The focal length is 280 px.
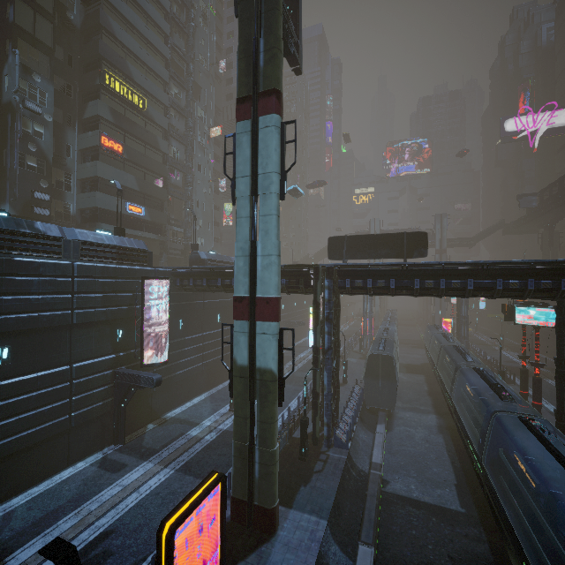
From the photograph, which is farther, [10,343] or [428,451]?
[428,451]

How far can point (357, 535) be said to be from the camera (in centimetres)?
1332

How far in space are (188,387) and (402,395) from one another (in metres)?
22.2

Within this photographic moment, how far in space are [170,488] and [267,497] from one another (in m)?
6.13

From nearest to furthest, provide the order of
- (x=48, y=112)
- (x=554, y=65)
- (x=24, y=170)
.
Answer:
(x=24, y=170), (x=48, y=112), (x=554, y=65)

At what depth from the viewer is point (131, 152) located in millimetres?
30922

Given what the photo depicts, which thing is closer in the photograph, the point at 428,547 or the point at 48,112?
the point at 428,547

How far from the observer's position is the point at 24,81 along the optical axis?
23375mm

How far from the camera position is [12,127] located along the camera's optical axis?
22.6 metres

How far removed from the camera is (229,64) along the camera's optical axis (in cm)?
5425

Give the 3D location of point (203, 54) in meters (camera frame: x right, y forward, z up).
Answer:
(-13.13, 46.94, 37.92)

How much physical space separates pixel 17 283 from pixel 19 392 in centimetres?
544

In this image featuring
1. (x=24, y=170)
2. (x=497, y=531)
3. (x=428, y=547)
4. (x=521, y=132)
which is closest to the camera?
(x=428, y=547)

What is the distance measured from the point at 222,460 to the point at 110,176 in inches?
1110

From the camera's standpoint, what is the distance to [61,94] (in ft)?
89.3

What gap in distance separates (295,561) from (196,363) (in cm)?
1811

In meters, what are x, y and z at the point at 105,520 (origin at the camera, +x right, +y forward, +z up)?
(-8.01, 12.78, -10.76)

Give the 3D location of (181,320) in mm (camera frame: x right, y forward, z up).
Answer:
(-8901, 24875, -3381)

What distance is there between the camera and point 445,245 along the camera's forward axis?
2472 inches

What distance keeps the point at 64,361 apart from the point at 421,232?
2524cm

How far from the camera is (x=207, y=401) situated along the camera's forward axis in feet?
85.2

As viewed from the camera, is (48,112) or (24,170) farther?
(48,112)

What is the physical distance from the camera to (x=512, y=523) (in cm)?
1037
